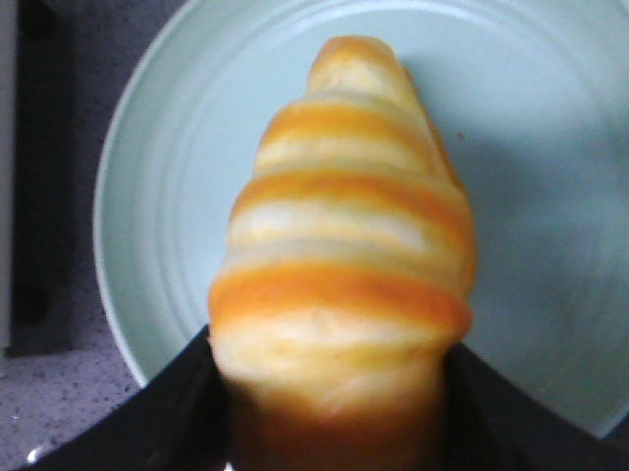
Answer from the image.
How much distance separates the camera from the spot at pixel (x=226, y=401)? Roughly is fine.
approximately 10 centimeters
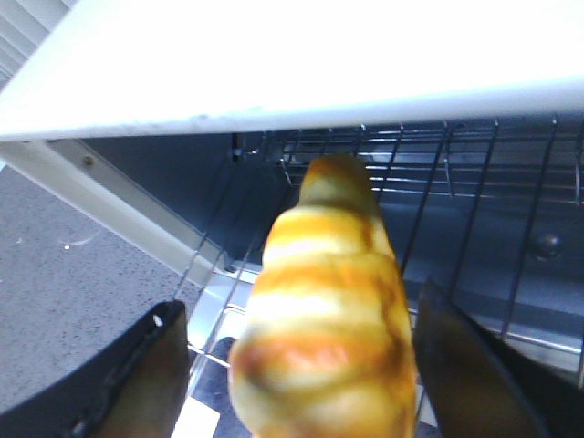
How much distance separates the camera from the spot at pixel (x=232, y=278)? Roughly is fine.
approximately 30 centimeters
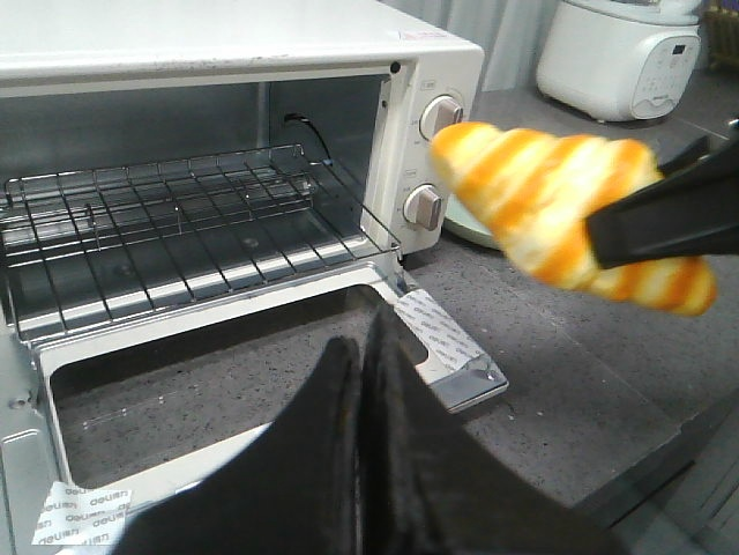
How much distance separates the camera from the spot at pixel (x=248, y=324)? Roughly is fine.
approximately 43 centimeters
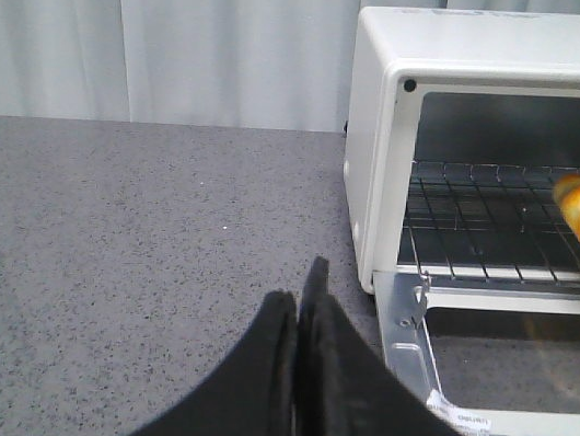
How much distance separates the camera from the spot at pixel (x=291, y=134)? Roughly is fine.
approximately 77 centimeters
